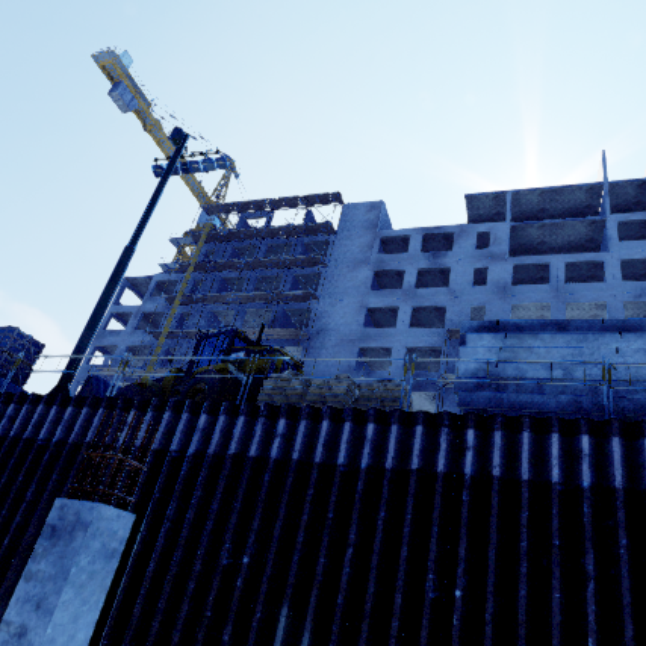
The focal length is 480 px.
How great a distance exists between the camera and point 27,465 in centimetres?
1221

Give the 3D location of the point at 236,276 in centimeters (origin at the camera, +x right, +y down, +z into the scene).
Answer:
(-827, -443, 4989)

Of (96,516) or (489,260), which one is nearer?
(96,516)

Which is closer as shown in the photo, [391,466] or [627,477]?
[627,477]

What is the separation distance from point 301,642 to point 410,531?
261 cm

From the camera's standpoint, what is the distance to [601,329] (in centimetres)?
1040

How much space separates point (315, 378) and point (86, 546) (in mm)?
7152

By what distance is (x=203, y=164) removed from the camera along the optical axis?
19.4 meters

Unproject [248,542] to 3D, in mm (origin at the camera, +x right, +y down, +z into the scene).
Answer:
(-1404, 4243, 9126)

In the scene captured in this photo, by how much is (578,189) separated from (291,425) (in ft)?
137

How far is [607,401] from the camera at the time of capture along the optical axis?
349 inches

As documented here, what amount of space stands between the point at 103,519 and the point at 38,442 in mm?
8454

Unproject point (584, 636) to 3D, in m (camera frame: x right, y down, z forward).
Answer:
(3.93, 4.69, 6.47)

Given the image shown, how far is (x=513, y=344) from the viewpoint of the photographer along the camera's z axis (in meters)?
10.3

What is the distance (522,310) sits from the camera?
1516 inches

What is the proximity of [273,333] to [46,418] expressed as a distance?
2966 centimetres

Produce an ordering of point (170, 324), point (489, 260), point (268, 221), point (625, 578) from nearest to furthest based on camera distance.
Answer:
1. point (625, 578)
2. point (489, 260)
3. point (170, 324)
4. point (268, 221)

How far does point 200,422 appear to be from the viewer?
11.1m

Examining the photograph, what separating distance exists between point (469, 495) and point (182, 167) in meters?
17.9

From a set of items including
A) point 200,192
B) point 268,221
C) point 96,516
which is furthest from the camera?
point 200,192

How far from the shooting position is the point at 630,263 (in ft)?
121

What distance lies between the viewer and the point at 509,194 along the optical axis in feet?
144

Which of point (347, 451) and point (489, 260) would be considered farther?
point (489, 260)
